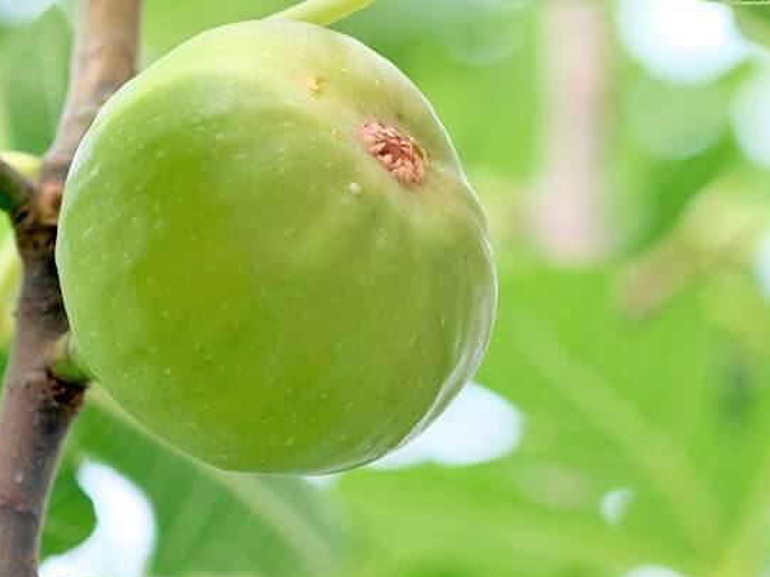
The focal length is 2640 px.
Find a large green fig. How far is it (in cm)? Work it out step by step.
Pixel: (273, 253)
Edge pixels: (179, 47), (372, 459)
Apparent span = √((372 − 179)² + (459 − 47)²) = 455 px
Physical span ≈ 4.9 cm
Distance from the camera = focal length × physical span / apparent span = 2640 × 4.9 / 455 = 28.4 cm
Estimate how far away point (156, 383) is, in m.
0.285
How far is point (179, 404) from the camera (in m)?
0.285
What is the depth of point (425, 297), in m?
0.284
